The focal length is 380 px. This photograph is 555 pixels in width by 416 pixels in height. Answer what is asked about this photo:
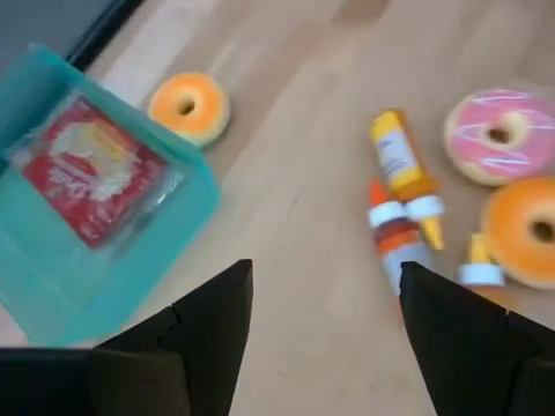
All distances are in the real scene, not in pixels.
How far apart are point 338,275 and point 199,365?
0.824 ft

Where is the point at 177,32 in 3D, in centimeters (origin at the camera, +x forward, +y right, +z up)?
(44.5, -11.8, 20.7)

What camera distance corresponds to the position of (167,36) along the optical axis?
1.466 ft

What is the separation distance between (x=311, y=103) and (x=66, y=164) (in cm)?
25.9

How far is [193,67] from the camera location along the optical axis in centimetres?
42.0

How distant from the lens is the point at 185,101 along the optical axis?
37.7cm

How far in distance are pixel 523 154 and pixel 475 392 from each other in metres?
0.270

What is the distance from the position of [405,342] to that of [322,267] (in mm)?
86

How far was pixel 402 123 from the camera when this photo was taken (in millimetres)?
307

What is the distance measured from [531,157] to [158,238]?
0.294 m

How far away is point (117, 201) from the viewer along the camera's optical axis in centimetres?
36.2

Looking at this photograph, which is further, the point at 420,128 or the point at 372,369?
the point at 420,128

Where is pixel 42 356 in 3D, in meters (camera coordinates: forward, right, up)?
(0.036, -0.022, -0.014)

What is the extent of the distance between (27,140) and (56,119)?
38 mm

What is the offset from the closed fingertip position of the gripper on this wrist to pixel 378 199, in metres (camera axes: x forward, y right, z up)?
(0.188, 0.067, 0.027)

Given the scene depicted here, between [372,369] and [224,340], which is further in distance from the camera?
[372,369]

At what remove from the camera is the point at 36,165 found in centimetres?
39.8

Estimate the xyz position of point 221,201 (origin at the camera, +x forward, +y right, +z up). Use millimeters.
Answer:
(354, -52, 6)

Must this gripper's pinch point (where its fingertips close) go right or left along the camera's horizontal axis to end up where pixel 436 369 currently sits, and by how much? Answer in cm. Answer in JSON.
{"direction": "right", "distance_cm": 2.2}

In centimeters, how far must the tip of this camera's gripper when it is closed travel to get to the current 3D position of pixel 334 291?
20.1

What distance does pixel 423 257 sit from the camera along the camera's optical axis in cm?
26.7

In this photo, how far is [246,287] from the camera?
0.304 ft

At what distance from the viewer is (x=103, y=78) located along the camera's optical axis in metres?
0.446

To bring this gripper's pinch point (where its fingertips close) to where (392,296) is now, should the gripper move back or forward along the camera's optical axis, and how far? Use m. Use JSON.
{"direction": "forward", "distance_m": 0.181}

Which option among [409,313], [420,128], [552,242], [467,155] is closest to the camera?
[409,313]

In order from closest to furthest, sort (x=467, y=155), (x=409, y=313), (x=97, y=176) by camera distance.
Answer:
1. (x=409, y=313)
2. (x=467, y=155)
3. (x=97, y=176)

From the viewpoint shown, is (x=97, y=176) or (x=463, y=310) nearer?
(x=463, y=310)
